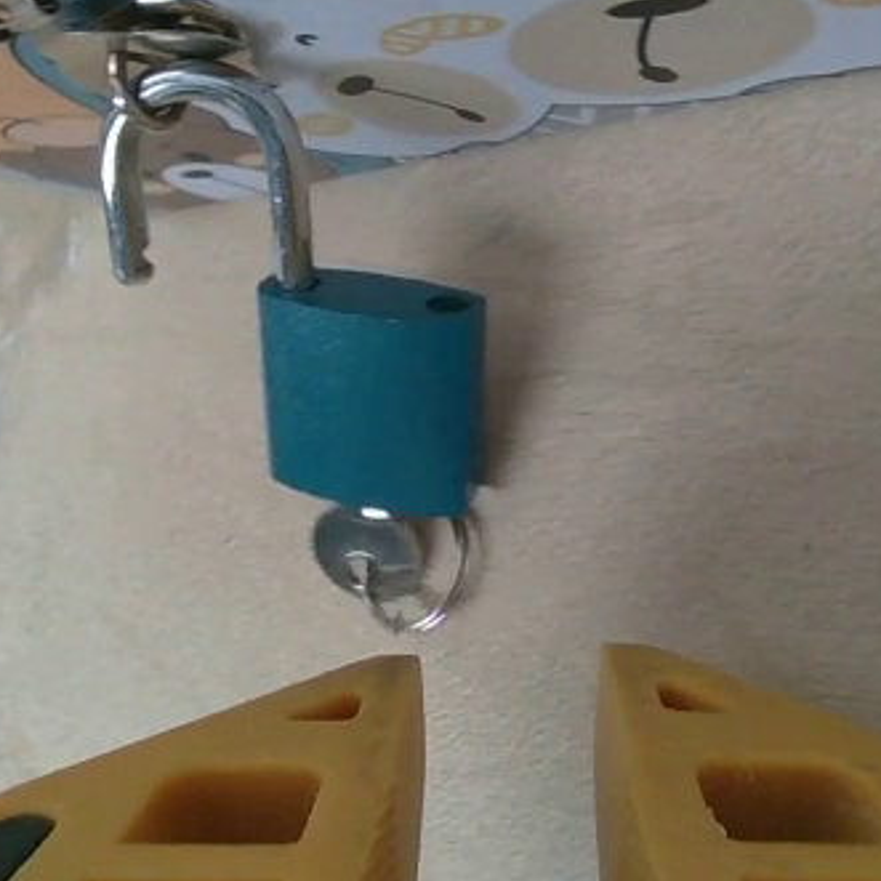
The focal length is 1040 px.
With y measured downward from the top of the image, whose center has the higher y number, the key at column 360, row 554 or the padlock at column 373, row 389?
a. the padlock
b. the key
b.
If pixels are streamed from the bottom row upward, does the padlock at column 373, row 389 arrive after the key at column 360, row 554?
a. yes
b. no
a.
